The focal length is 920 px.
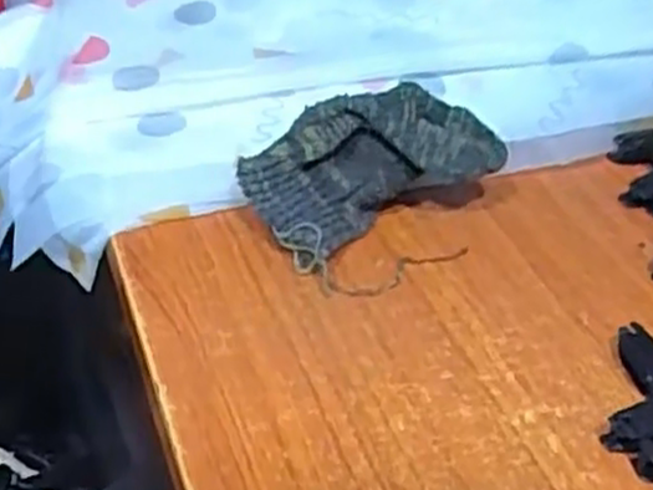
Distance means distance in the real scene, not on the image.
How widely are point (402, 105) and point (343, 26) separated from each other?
150 millimetres

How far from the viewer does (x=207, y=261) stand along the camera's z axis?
1.690ft

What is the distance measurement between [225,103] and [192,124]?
2.7 centimetres

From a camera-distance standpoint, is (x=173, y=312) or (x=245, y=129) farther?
(x=245, y=129)

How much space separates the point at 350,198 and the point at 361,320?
77mm

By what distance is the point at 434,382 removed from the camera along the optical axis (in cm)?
46.2

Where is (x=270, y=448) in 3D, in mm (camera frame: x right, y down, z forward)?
(-26, 94, 424)

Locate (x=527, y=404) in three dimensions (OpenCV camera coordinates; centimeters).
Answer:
(10.0, 7.9, 45.8)

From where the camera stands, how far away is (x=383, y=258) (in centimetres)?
52.7

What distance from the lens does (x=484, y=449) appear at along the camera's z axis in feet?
1.425

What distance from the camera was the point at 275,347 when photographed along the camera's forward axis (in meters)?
0.473

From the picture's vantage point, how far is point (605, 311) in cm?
51.0

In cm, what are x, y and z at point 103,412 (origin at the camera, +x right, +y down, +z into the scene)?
(-24.3, 18.3, 100.3)

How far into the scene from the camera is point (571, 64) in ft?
2.085

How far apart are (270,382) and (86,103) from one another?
0.841ft

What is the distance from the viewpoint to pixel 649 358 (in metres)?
0.467

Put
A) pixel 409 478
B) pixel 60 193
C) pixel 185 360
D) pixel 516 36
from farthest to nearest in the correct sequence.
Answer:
pixel 516 36
pixel 60 193
pixel 185 360
pixel 409 478

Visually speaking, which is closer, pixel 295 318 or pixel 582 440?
pixel 582 440

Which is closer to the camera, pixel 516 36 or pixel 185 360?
pixel 185 360

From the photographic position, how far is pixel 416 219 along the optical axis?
22.06 inches

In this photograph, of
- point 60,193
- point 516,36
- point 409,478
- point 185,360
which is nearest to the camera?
point 409,478

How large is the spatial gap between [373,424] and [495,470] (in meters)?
0.060

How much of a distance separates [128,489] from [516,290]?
0.277 metres
